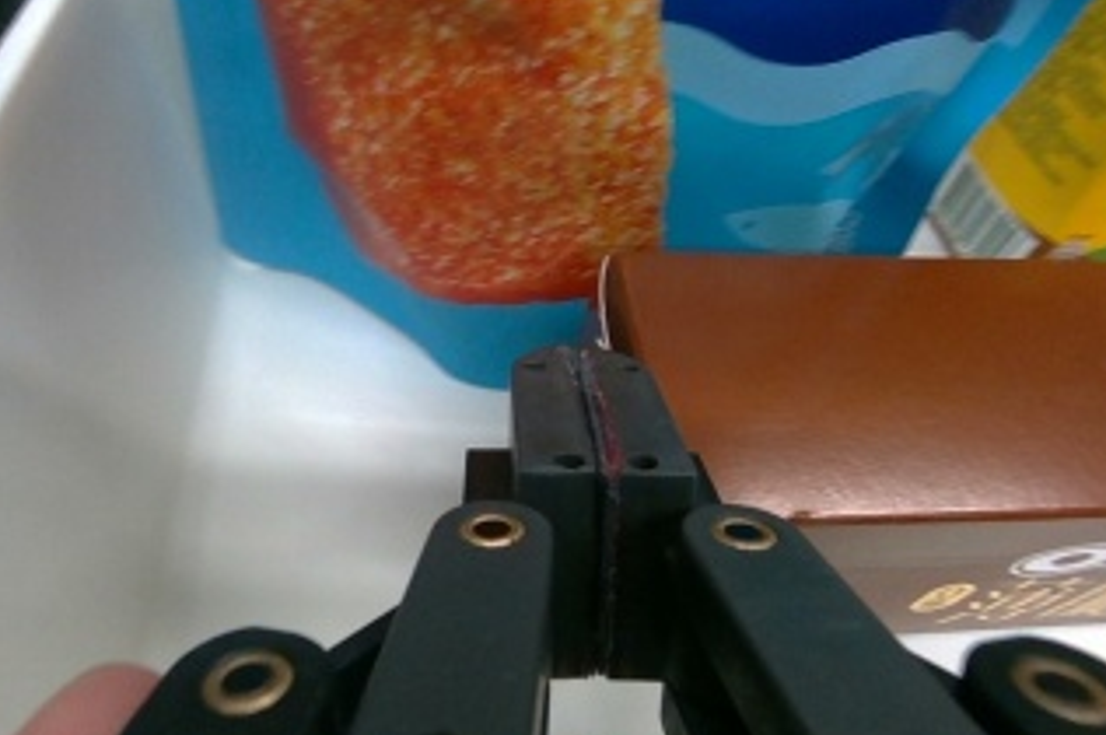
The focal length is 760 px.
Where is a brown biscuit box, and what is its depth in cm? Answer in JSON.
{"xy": [950, 383], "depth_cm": 9.7}
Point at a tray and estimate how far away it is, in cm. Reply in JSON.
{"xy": [19, 383], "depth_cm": 9.7}
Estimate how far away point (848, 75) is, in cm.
11.3
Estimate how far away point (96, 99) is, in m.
0.120
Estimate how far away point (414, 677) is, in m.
0.053
